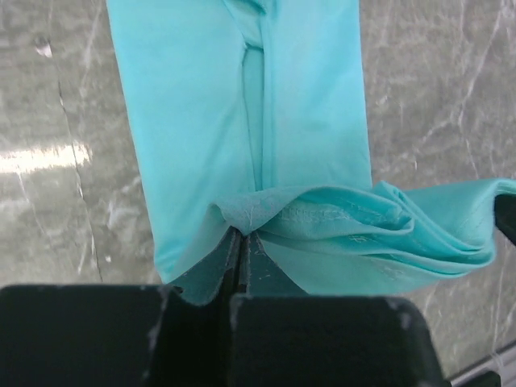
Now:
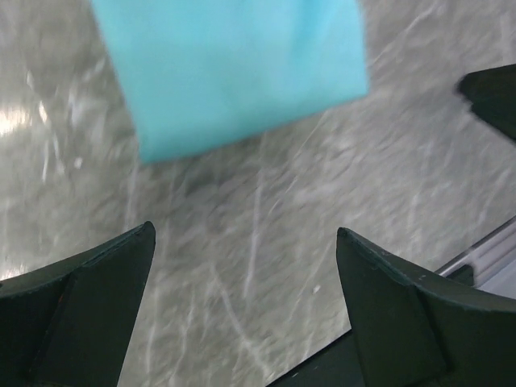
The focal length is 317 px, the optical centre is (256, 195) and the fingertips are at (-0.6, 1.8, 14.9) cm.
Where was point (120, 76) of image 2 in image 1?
[145, 196]
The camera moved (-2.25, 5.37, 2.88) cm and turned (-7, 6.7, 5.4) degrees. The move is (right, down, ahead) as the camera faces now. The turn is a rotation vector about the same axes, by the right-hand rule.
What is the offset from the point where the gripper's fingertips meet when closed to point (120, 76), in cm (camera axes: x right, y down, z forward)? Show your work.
In image 1: (145, 196)
Lens distortion: small
With the camera's turn undone = (145, 196) rotated by (7, -6.7, -5.4) degrees = (99, 169)
Disparity in y = 169 - 76 = 93 px
Pixels from centre = 169 - 195 = -26 px
Depth = (focal length * move down - pixels from centre * move ahead) / disparity = (317 * 5.37 - (-26) * 2.88) / 93 = (1702.29 - (-74.88)) / 93 = 1777.17 / 93 = 19.1 cm
Right of the camera ~ -8.3 cm
Down from the camera ~ -7.2 cm
From the fingertips = (right, down, depth) - fingertips = (-8.3, -7.2, 19.1) - (-0.6, 1.8, 14.9) = (-7.7, -9.0, 4.2) cm
Between the fingers? no
